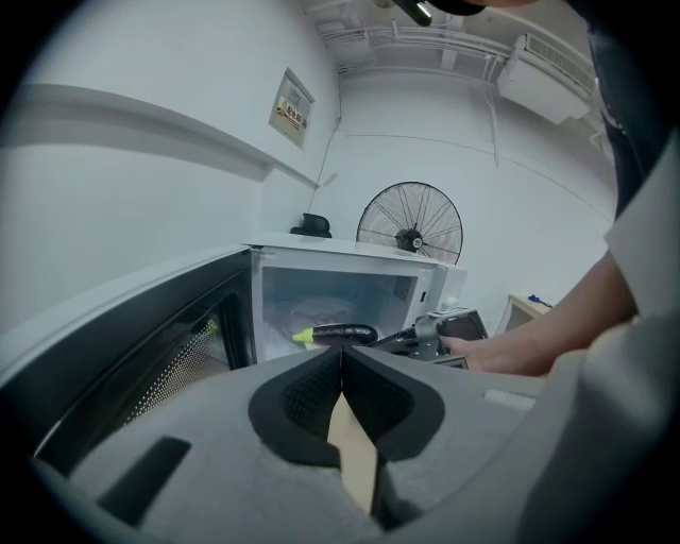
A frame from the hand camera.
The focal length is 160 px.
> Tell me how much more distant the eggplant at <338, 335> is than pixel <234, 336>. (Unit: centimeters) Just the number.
12.4
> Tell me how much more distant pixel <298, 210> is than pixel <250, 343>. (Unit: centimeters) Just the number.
122.4
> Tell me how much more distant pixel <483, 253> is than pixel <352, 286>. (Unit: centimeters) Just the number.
74.5
